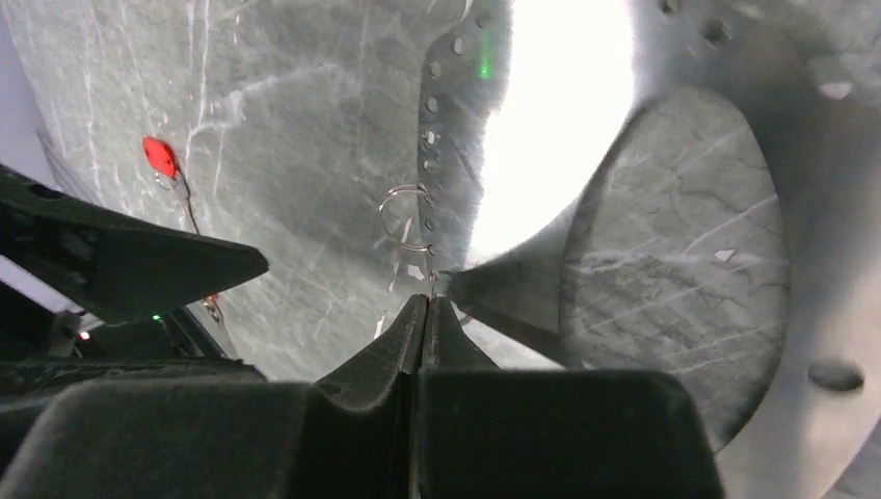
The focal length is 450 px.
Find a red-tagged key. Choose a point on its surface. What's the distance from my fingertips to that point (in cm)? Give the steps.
Where the fingertips would meet: at (431, 304), depth ~ 14.9 cm
Red-tagged key: at (157, 150), depth ~ 29.4 cm
Forward = object depth - fingertip depth = 29.4 - 14.9 = 14.5 cm
Right of the fingertips ~ -18.6 cm
Down from the fingertips ~ -8.2 cm
Total distance = sqrt(forward**2 + right**2 + down**2) = sqrt(14.5**2 + (-18.6)**2 + (-8.2)**2) = 25.0 cm
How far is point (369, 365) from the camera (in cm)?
8.6
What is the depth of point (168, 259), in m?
0.183
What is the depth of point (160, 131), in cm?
28.4
